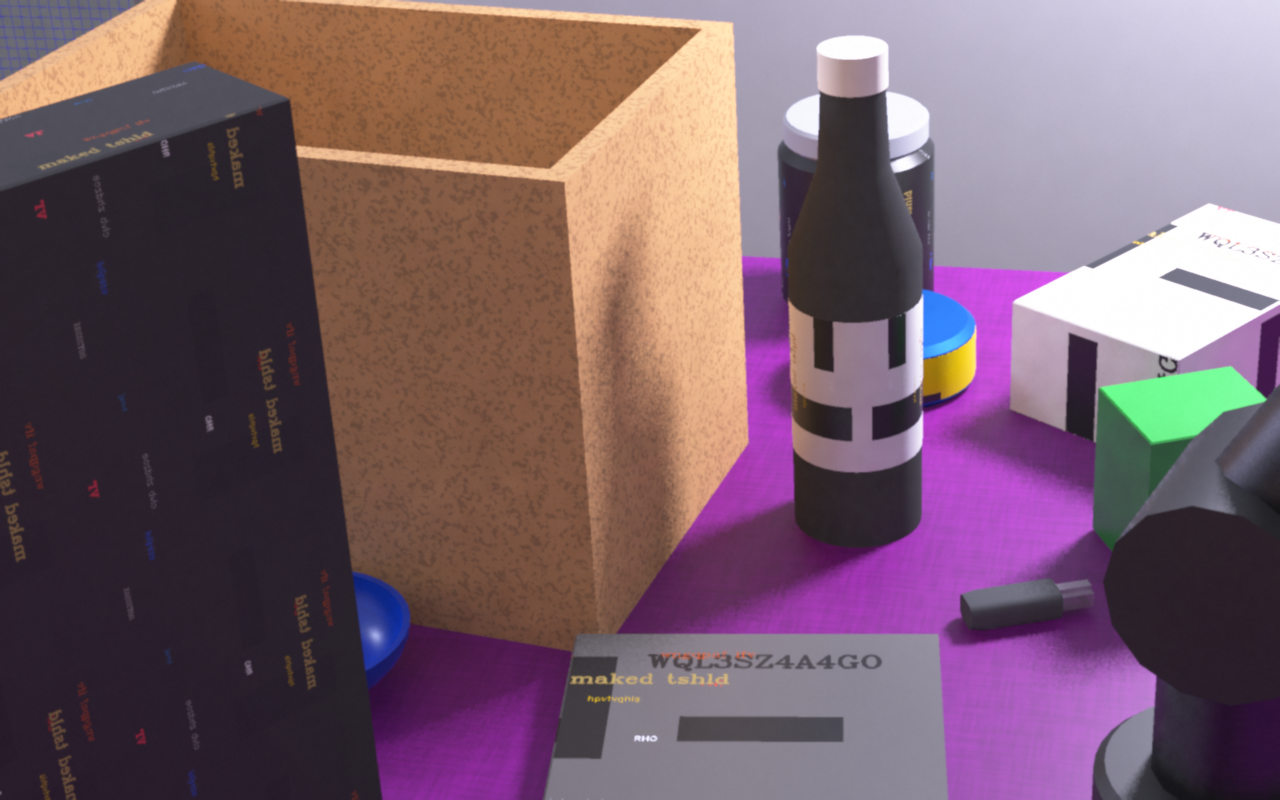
Query: The plug at 1023,603: less than 50 inches from camera? Reply YES or NO.
Result: YES
Query: Determine the distance from pixel 665,308 to the box at 1151,317. (Unit: inches)
Result: 10.2 inches
Query: Please give distance of pixel 1193,135 from the bottle at 855,318. (Unit: inches)
Result: 24.7 inches
